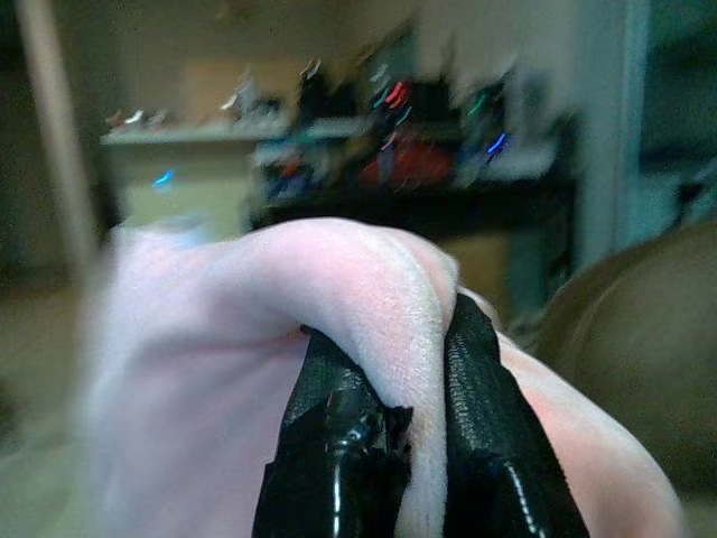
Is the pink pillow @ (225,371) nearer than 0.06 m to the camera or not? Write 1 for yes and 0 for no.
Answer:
0
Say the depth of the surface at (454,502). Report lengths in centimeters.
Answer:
About 5.8 cm
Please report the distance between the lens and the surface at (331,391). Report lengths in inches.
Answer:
About 2.5 in
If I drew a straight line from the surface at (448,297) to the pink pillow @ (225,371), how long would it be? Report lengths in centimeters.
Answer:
About 6.9 cm
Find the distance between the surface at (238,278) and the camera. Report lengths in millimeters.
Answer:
About 94 mm
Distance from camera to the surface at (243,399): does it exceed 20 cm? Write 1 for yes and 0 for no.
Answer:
0
